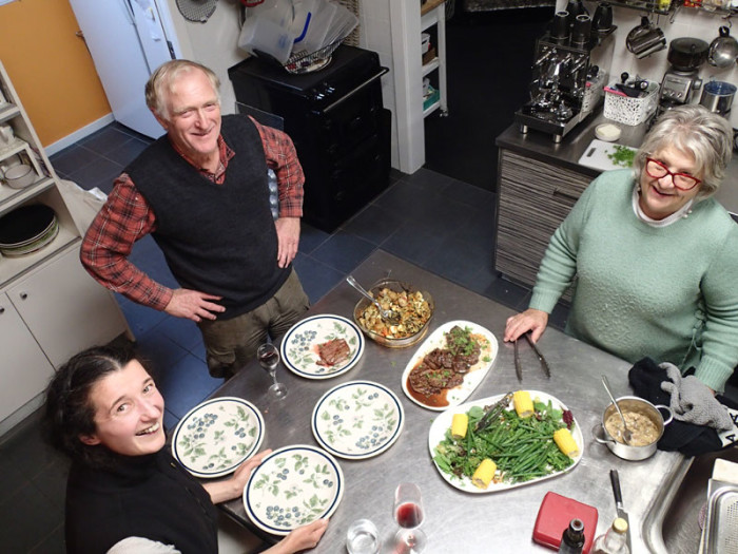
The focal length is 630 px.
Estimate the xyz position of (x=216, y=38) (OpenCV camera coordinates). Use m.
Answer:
(-0.90, -1.41, 3.70)

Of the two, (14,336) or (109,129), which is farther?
(109,129)

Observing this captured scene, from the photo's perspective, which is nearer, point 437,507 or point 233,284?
point 437,507

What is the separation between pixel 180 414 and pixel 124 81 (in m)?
2.91

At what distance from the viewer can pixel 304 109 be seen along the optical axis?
3514 millimetres

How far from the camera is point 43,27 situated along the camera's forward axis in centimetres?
458

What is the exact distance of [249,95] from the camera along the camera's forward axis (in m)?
3.80

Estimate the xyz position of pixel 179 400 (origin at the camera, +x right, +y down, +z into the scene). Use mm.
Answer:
(-939, 612, 3115)

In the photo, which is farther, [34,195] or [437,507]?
[34,195]

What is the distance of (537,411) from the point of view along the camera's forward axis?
174cm

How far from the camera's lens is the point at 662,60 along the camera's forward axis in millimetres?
2953

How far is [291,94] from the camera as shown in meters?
3.51

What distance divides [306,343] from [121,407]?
0.73 metres

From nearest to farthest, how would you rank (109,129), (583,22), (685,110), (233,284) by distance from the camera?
1. (685,110)
2. (233,284)
3. (583,22)
4. (109,129)

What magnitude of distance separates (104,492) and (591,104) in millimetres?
2709

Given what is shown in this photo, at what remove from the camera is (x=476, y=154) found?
4562mm

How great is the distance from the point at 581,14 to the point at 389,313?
178 cm

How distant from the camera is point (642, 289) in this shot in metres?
1.83

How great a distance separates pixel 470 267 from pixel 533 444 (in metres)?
2.08

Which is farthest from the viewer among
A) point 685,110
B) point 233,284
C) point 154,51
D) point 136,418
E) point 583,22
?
point 154,51

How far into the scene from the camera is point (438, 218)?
4055 mm

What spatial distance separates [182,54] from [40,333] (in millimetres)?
1738

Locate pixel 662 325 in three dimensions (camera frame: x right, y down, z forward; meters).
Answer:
(0.88, 0.15, 1.89)
